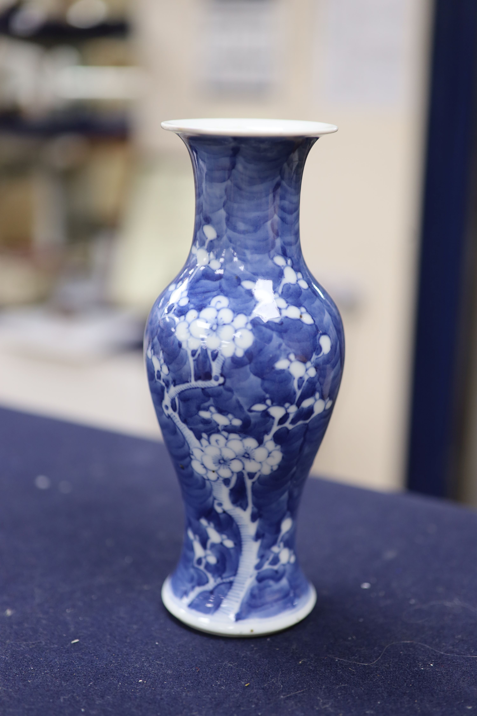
Determine the physical width of the blue and white porcelain vase. [cm] 9.5
Does the vase neck have a width larger than 9 cm? (yes/no) No
In person, which is bigger, the vase foot ring or the blue and white porcelain vase? blue and white porcelain vase
What does the white glazed rim interior measure lengthwise? [cm] 8.6
